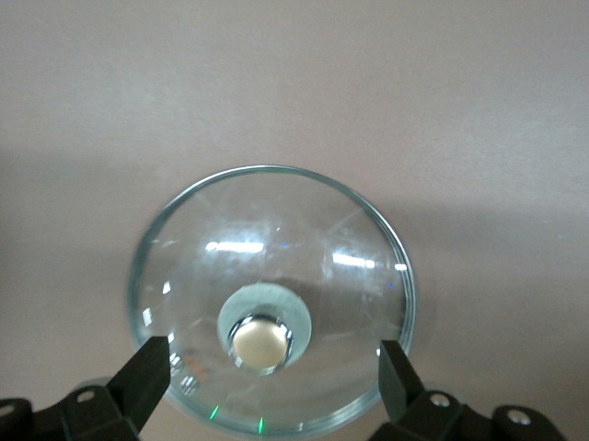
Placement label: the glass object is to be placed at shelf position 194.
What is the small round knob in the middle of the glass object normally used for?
It is normally used as a handle for lifting the glass object and setting it down.
The surface at <567, 311> is further than the beige knob at <260, 341> by how much? [meters] A rough figure will do. Leave out the unit.
0.05
Report the depth value at the surface at <241, 70>. [meters] A rough figure will do. Leave out the unit.
0.27
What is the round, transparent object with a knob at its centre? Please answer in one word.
Lid
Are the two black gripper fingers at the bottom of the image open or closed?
The two black gripper fingers are open, with a gap between them.
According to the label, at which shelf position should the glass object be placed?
The glass object should be placed at shelf position 194.
What's the 3D distance the surface at <241, 70> to the beige knob at <260, 341>? [meters] A rough figure will do. Leave out the unit.
0.20
